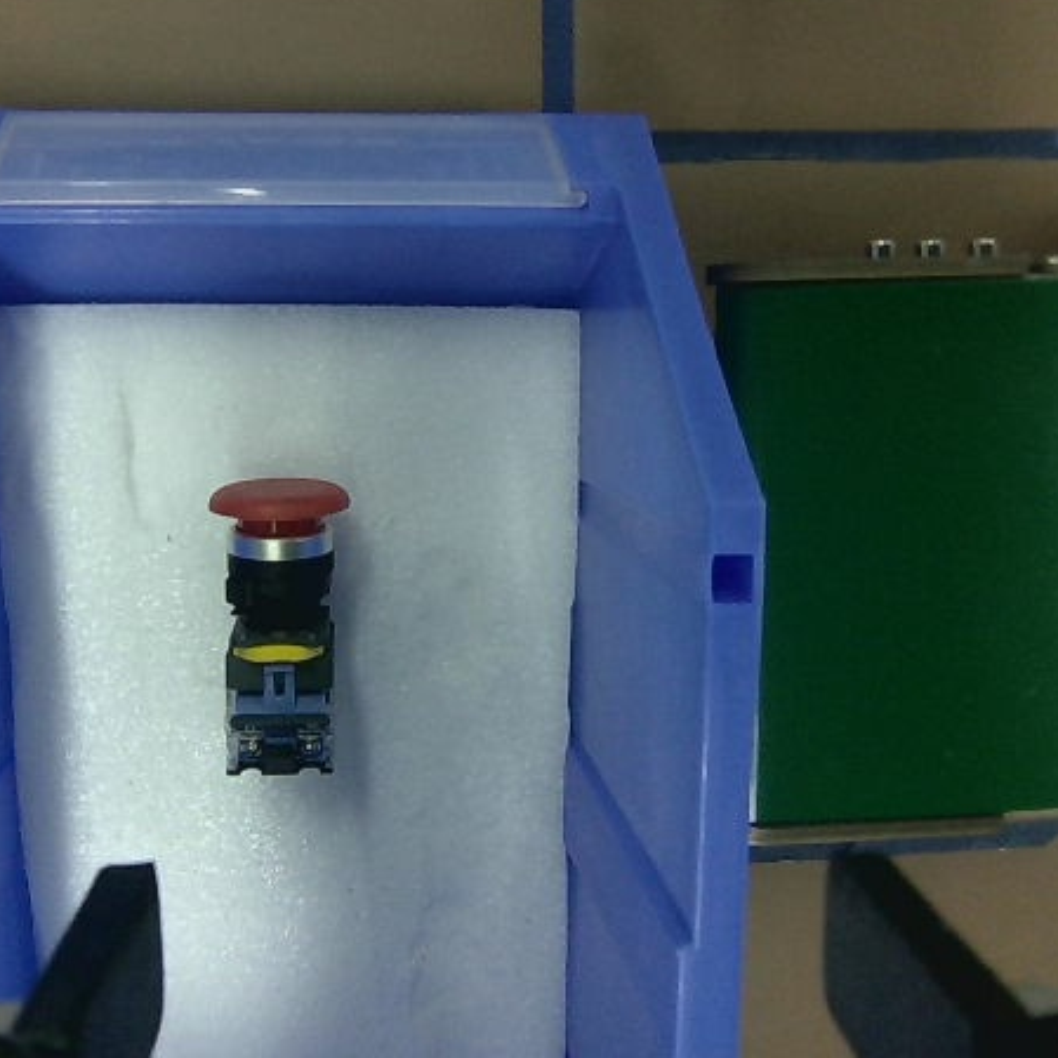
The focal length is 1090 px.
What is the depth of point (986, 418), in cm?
28.6
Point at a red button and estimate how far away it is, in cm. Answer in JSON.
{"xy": [269, 505], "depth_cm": 28.0}
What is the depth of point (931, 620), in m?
0.292
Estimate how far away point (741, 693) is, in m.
0.221
